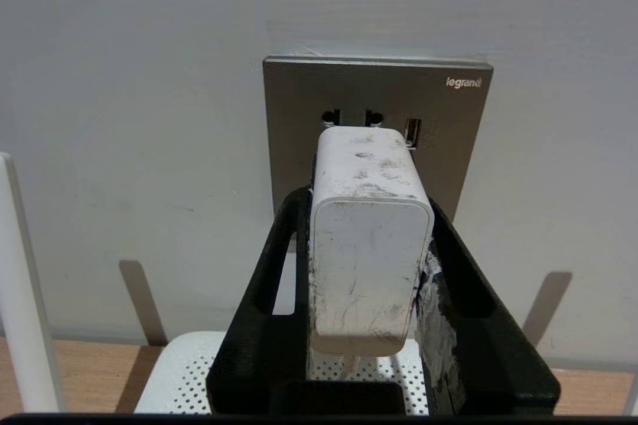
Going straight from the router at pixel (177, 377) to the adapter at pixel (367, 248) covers 15.6 cm.
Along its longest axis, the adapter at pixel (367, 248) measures 7.0 cm.
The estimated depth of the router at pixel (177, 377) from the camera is 20.0 cm.
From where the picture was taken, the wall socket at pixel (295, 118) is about 15.1 cm away.
